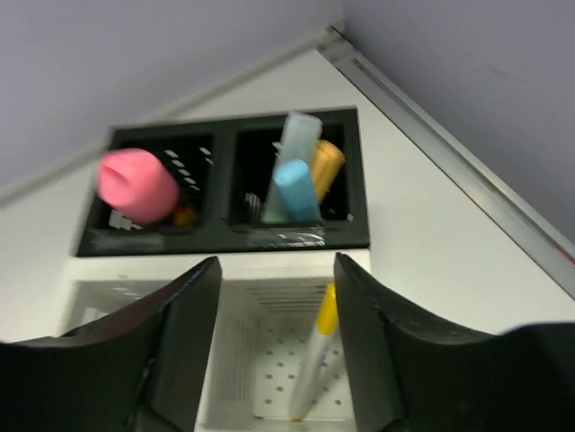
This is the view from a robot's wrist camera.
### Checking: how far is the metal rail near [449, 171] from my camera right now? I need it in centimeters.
38 centimeters.

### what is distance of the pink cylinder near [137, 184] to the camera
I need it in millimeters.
214 millimeters.

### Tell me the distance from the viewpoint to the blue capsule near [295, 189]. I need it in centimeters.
22 centimeters.

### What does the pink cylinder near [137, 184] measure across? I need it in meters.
0.05 meters.

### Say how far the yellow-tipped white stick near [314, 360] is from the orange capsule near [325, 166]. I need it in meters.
0.13 meters.

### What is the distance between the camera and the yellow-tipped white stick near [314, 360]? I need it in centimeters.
22 centimeters.

